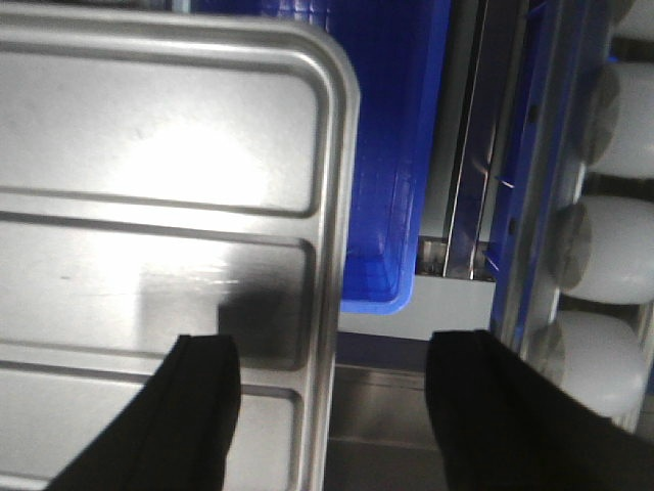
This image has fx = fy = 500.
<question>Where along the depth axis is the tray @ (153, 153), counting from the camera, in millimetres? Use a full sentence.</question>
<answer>The camera is separated from the tray @ (153, 153) by 116 mm.</answer>
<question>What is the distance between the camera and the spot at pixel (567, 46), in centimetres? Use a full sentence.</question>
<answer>From the viewpoint of this photo, the spot at pixel (567, 46) is 16.5 cm away.</answer>
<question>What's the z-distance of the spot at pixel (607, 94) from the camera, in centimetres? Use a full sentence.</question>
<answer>Seen from the camera, the spot at pixel (607, 94) lies at a depth of 16.1 cm.</answer>
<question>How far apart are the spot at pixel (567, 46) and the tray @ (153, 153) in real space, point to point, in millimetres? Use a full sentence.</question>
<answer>The distance of the spot at pixel (567, 46) from the tray @ (153, 153) is about 134 mm.</answer>
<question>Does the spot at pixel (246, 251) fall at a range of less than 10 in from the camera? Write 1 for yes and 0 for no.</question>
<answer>1</answer>
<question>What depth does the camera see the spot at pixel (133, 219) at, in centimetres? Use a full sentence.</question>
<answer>The camera is separated from the spot at pixel (133, 219) by 12.1 cm.</answer>
